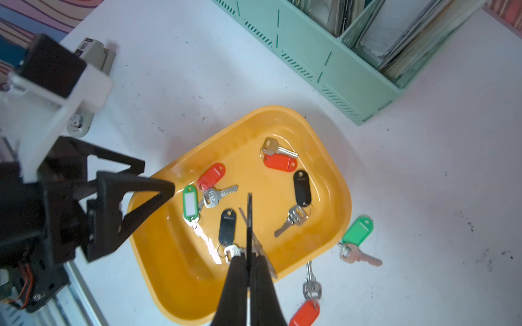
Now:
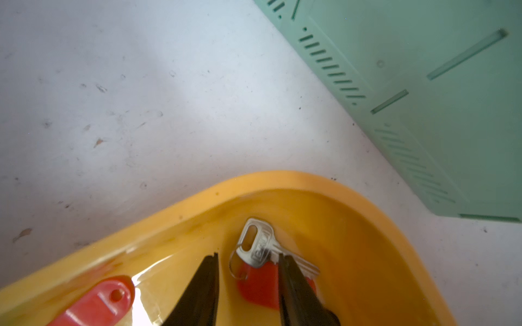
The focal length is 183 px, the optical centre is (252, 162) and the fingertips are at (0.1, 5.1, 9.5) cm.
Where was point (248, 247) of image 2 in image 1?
[268, 150]
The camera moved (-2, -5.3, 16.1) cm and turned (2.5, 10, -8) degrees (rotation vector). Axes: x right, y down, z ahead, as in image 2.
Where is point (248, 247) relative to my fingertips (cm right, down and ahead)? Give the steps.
Match in image 1: (268, 150)
Lens distortion: small
Without the rotation = (268, 150) rotated by (-2.5, -10, 8) degrees = (237, 158)
Shift in y = 158 − 247 = -89 px
Pixels from centre = 158 − 162 = -4 px
Depth = (focal length × move down − pixels from centre × move ahead) / shift = (183 × (-5.3) − (-4) × 16.1) / (-89) = (-969.9 − (-64.4)) / (-89) = -905.5 / (-89) = 10.2 cm
Right of the camera ≈ -0.2 cm
Down from the camera ≈ 4.4 cm
Offset = (right, down, depth) − fingertips = (-0.2, 4.4, 10.2) − (0.1, 5.1, 9.5) = (-0.3, -0.7, 0.7) cm
Would closing now pinch that exact spot? maybe
